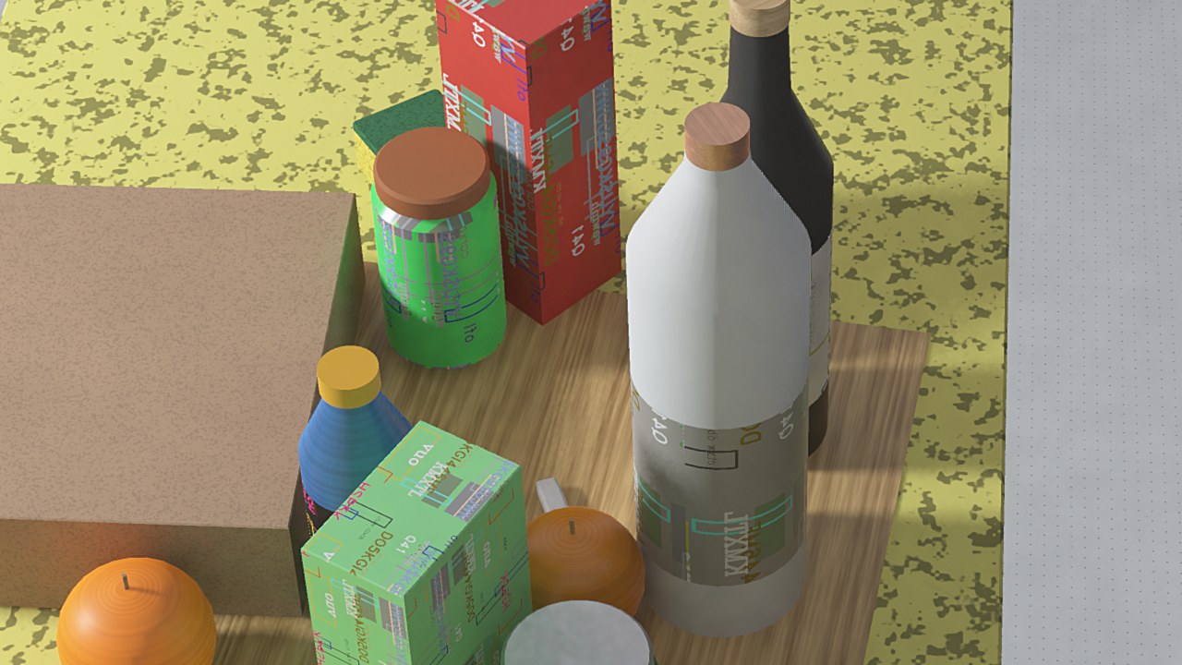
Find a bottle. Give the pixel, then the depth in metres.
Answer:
[719, 386], 1.504 metres

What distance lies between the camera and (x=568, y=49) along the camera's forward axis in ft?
5.530

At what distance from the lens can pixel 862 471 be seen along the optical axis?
5.620 feet

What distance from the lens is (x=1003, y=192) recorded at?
1870 mm

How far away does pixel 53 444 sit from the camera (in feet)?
5.415

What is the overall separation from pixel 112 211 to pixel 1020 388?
139.5cm

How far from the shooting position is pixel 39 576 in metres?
1.646

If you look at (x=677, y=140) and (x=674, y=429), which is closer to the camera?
(x=674, y=429)

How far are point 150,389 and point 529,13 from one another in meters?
0.283

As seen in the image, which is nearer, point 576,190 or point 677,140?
point 576,190

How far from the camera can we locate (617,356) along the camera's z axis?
1.782m

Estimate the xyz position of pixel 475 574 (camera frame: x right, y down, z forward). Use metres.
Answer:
(-0.055, 0.115, 1.502)

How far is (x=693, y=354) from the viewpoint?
1.492 m

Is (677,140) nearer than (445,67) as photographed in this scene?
No

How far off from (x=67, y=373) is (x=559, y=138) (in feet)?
0.960

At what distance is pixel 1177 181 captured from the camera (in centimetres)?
319.2

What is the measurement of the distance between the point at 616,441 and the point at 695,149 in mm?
327

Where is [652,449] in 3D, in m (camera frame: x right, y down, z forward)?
(0.030, 0.057, 1.558)
